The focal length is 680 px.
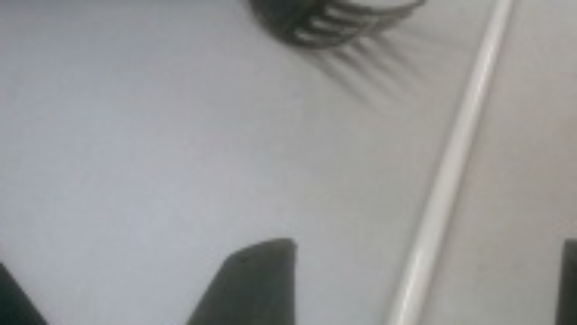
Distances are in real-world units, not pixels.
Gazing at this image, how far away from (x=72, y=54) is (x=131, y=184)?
6.0 cm

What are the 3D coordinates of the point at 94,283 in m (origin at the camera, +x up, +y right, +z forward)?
(-0.030, -0.047, 0.169)

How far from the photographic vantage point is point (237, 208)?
17.4 centimetres

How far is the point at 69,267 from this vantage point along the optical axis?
0.569 feet

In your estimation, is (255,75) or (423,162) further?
(255,75)

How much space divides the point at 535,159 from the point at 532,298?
0.129ft

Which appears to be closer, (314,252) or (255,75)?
(314,252)

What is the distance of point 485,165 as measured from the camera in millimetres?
167

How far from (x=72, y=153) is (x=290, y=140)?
0.203 feet

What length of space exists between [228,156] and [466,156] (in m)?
0.06

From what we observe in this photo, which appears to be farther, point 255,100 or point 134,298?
point 255,100

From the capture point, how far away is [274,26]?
0.695 feet

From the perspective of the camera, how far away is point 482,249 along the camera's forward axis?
0.15m

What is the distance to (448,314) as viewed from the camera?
0.474 feet

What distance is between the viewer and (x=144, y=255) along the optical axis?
0.17 metres

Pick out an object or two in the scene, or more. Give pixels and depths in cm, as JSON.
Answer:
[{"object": "thin white stick", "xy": [426, 261], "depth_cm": 15.4}, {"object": "fork", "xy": [321, 17], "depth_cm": 21.1}]

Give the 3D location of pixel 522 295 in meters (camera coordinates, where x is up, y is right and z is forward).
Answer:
(-0.030, 0.052, 0.144)

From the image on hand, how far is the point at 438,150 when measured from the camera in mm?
173
